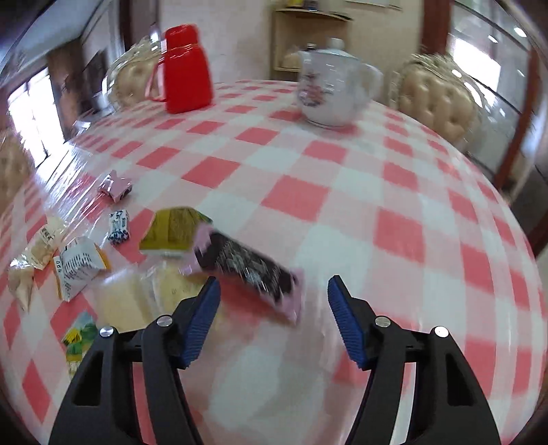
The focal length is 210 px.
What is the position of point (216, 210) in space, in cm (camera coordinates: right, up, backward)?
(-5.5, 1.6, -19.2)

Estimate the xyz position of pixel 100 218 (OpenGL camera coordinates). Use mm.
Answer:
(-203, 10, -182)

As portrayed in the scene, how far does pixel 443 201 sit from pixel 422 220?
0.246 ft

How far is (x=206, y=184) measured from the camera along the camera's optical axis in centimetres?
22.0

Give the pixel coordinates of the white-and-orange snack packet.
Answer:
(81,265)

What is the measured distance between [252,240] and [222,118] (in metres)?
0.309

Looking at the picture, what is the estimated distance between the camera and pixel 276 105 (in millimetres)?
425

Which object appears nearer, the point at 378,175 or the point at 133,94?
the point at 378,175

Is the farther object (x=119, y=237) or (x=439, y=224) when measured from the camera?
(x=439, y=224)

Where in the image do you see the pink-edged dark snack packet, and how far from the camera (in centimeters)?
[247, 270], 12.0 centimeters

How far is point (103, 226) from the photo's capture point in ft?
0.573

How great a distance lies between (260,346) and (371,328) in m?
0.071

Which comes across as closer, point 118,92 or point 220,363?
point 220,363

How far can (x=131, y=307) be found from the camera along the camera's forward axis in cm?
10.6

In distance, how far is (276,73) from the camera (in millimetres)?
901

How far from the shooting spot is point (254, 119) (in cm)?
35.7

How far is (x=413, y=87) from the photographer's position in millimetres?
699

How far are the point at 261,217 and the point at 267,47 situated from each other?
43.35 inches

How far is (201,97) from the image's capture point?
0.413m
